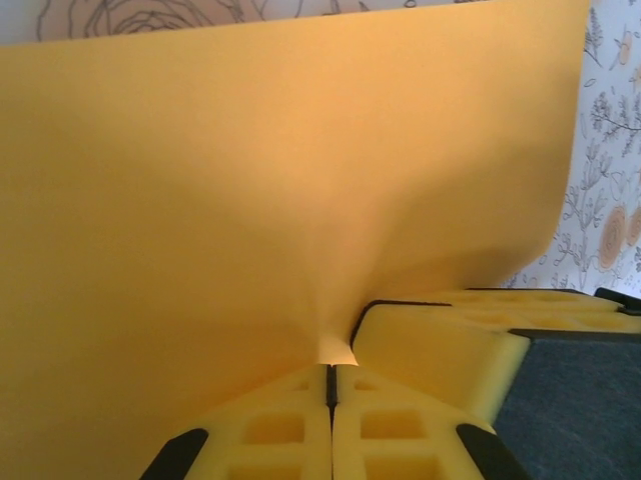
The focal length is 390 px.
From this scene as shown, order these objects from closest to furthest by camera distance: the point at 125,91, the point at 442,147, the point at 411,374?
the point at 125,91 → the point at 411,374 → the point at 442,147

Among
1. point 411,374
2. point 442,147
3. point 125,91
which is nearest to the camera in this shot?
point 125,91

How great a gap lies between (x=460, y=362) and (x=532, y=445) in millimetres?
20

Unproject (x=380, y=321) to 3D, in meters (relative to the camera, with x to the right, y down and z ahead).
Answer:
(0.014, 0.020, 0.098)

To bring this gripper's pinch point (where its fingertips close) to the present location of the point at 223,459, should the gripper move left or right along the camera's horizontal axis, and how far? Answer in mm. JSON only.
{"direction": "left", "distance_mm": 16}

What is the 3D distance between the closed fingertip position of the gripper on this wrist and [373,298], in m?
0.025

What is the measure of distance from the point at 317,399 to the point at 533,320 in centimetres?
5.2

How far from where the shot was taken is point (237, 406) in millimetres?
71

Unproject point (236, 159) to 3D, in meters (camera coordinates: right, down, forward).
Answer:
(-0.017, -0.015, 0.074)

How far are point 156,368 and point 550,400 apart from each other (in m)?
0.075

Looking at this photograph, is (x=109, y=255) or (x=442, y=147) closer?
(x=109, y=255)

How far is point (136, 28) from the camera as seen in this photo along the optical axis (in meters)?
0.066

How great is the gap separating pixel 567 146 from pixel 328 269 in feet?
0.425

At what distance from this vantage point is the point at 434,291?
0.126 meters

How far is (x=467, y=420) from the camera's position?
64 millimetres

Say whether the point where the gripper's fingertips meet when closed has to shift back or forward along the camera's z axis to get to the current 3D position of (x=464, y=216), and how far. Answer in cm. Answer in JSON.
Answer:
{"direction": "forward", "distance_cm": 2.9}

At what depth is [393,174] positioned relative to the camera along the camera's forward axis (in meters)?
0.100

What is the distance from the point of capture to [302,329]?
0.092m

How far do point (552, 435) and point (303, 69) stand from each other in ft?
0.286

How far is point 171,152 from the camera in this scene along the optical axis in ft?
0.220

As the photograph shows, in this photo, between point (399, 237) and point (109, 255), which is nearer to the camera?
point (109, 255)

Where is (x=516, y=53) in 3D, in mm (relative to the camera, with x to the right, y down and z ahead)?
(60, -59, 121)

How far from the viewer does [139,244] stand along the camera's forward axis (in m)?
0.067

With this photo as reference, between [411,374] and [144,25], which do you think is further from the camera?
[411,374]

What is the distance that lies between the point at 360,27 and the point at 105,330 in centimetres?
8.1

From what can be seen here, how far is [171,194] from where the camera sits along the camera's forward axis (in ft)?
0.225

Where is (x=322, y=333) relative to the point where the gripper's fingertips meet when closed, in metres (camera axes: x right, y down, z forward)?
(-0.002, -0.012, 0.002)
